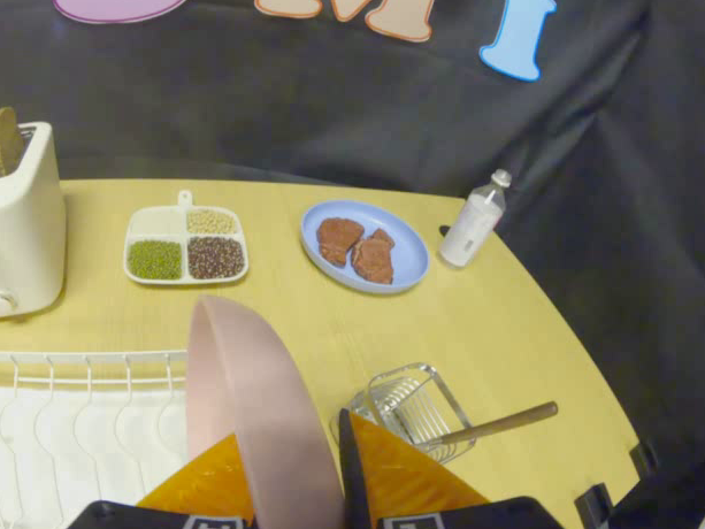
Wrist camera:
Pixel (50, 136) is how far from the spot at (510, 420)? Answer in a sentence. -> The Euclidean distance from the spot at (510, 420) to pixel (50, 136) measures 56.9 centimeters.
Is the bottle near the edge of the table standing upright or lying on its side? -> The bottle is standing upright.
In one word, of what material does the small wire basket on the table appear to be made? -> Metal
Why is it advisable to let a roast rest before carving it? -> Resting allows the meat to retain more of its juices when it is carved.
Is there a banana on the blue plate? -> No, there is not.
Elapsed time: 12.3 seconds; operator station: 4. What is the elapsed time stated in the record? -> 12.3 seconds
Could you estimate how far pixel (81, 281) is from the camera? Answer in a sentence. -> The distance from the camera to pixel (81, 281) is 36.9 centimeters.
